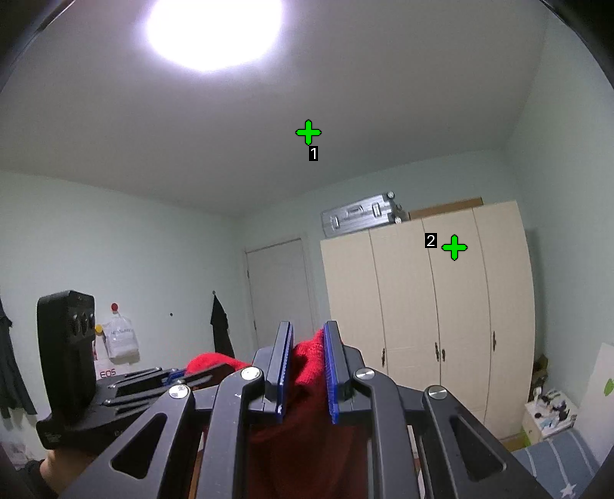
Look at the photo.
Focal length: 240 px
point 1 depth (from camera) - 1.6 m
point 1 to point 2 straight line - 1.4 m
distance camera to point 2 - 1.4 m
